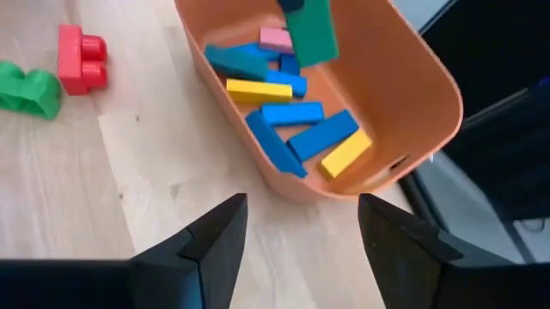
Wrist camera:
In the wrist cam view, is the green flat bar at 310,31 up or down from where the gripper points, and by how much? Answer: Roughly 6.9 centimetres up.
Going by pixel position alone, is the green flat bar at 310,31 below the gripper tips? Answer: No.
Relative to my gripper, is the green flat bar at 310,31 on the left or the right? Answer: Right.
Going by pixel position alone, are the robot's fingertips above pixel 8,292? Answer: Yes.
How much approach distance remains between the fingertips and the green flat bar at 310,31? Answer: 10.6 centimetres from the fingertips.
